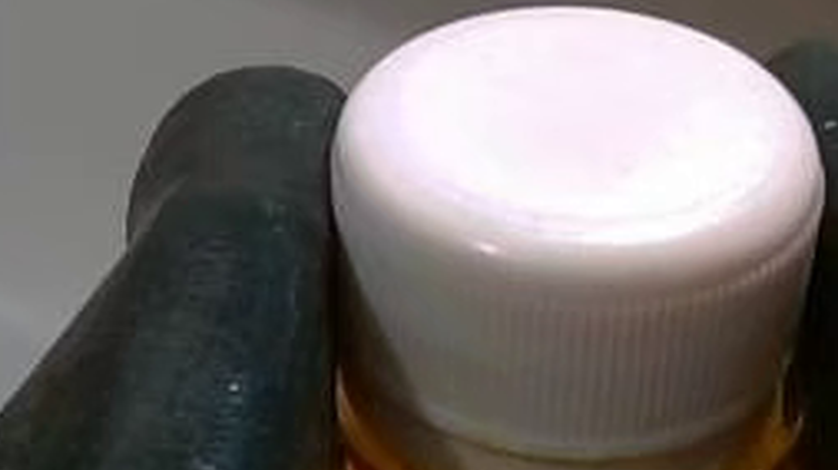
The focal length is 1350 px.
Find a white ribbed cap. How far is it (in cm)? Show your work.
Location: (577, 177)
Edge pixels: (346, 256), (809, 256)
Span in the image = 809 - 346 = 463 px
True span ≈ 2.5 cm
Depth = focal length * true span / span in the image = 1350 * 2.5 / 463 = 7.3 cm
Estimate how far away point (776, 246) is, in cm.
7.2
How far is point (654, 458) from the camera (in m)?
0.073
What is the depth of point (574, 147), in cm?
7.6
